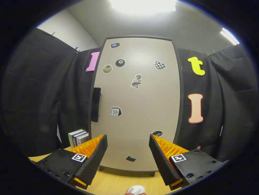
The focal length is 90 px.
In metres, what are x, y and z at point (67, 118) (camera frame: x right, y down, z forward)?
(-0.712, 0.266, 0.796)

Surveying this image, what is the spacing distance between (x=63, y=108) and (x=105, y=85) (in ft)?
2.83

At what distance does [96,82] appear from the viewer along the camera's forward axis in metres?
0.35

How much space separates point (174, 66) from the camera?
32.1 centimetres

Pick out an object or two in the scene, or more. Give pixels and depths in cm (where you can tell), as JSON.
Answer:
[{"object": "wooden bench", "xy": [118, 182]}, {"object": "white shoe", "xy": [136, 190]}, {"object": "shoe cabinet door", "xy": [135, 104], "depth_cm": 32.7}]

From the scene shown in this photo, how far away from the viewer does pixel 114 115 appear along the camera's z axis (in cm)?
33.2

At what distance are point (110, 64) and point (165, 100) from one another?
0.28 m

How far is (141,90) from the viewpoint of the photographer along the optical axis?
1.077 ft

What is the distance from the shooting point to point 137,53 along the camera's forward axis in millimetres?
347

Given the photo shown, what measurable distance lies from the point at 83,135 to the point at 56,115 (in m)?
0.57

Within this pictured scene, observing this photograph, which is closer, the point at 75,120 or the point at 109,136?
the point at 109,136

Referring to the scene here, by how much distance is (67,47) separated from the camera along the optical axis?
868 millimetres

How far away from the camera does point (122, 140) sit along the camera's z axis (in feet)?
1.05

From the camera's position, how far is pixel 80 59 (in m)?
0.96

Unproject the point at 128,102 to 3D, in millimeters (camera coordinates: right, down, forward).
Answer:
(-4, 20, 330)

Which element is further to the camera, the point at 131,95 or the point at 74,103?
the point at 74,103

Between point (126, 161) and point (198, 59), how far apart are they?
118.4 cm

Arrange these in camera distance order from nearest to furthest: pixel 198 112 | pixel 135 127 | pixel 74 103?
pixel 135 127, pixel 198 112, pixel 74 103
